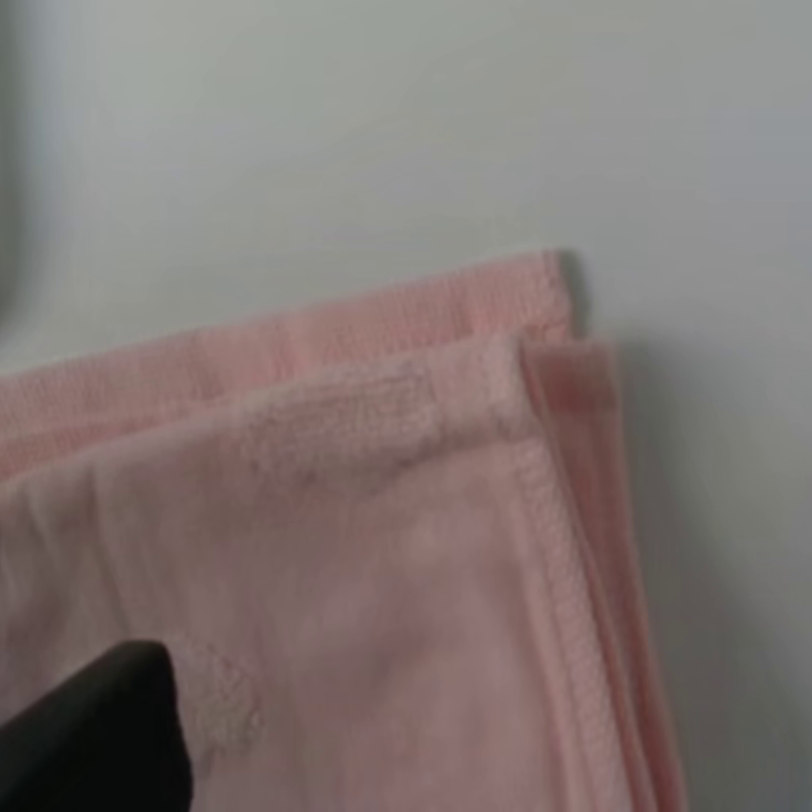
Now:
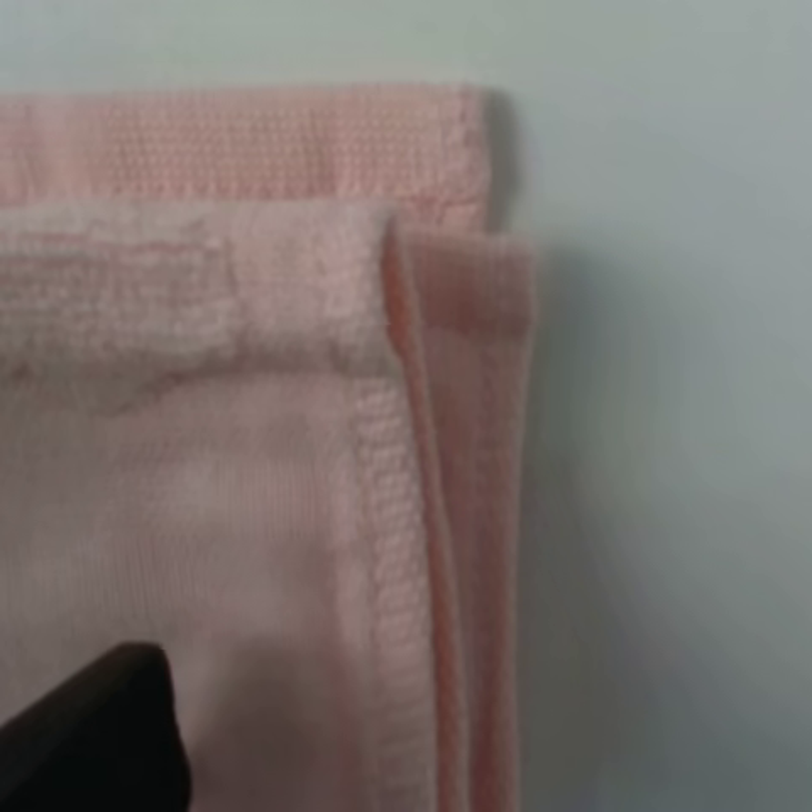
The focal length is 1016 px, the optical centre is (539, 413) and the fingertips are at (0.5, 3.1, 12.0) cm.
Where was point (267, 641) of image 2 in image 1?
[484, 636]
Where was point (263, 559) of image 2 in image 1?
[473, 579]
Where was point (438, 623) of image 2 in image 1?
[595, 604]
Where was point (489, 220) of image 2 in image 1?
[575, 332]
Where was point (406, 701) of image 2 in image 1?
[583, 656]
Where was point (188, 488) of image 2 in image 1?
[420, 539]
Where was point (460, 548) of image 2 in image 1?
[599, 559]
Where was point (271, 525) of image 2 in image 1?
[475, 554]
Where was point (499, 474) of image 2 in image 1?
[615, 503]
